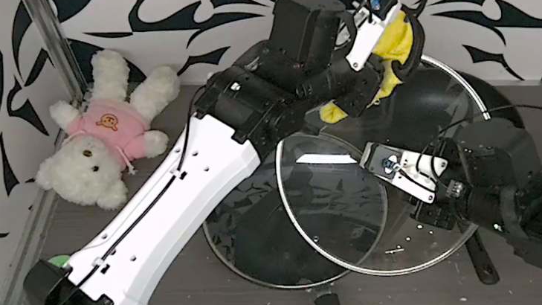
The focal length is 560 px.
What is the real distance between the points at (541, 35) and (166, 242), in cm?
98.4
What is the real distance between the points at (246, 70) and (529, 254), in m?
0.323
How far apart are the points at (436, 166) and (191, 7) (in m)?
0.695
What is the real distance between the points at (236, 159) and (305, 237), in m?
0.293
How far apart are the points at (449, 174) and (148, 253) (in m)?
0.332
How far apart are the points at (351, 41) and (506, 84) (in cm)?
71.7
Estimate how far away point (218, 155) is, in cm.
48.8
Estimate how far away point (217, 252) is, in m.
0.880
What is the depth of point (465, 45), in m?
1.214
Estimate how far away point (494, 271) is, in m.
0.831
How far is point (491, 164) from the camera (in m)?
0.531
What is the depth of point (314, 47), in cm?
54.4
